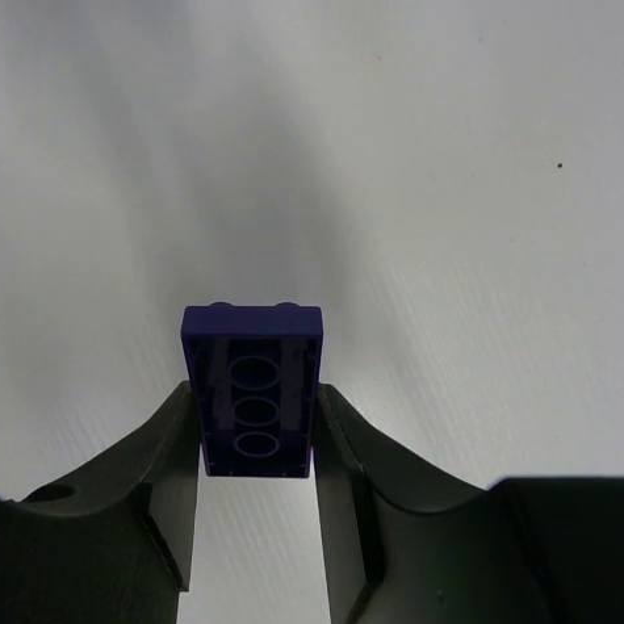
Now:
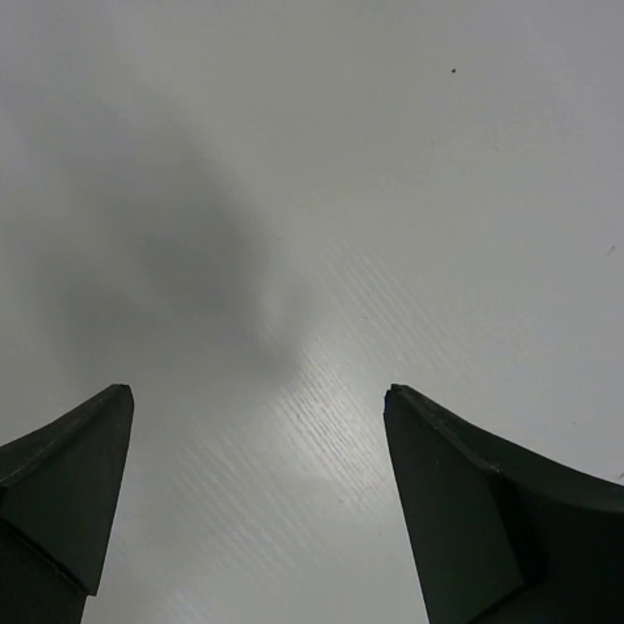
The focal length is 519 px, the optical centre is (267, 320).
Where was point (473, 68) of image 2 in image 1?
[581, 170]
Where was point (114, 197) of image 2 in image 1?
[153, 209]
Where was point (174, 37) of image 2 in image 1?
[261, 57]
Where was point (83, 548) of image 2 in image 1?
on the gripper
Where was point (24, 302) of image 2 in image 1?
[33, 292]
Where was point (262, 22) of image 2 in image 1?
[359, 64]
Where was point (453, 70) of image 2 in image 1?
[558, 165]
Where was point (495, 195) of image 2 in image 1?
[567, 315]
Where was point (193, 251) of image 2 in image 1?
[219, 287]
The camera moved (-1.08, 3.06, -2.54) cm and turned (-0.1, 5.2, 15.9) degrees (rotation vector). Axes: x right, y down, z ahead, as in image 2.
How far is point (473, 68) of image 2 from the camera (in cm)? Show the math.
Match in image 1: (581, 170)
Lens distortion: small
Corrected for the turn = (581, 170) rotated by (0.1, -5.2, -15.9) degrees = (471, 105)
Parallax in y = 105 - 68 = 37 px
Pixels from centre = 105 - 320 = -215 px
Depth = (focal length · move down - pixels from centre · move ahead) / parallax = (519 · 3.06 - (-215) · (-2.54)) / 37 = (1588.14 - 546.1) / 37 = 1042.04 / 37 = 28.2 cm
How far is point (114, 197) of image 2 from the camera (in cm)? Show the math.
Match in image 1: (153, 209)
Lens distortion: small
Corrected for the turn = (153, 209) rotated by (0.1, -5.2, -15.9) degrees = (76, 248)
Parallax in y = 248 - 197 = 51 px
Pixels from centre = 248 - 320 = -72 px
Depth = (focal length · move down - pixels from centre · move ahead) / parallax = (519 · 3.06 - (-72) · (-2.54)) / 51 = (1588.14 - 182.88) / 51 = 1405.26 / 51 = 27.6 cm
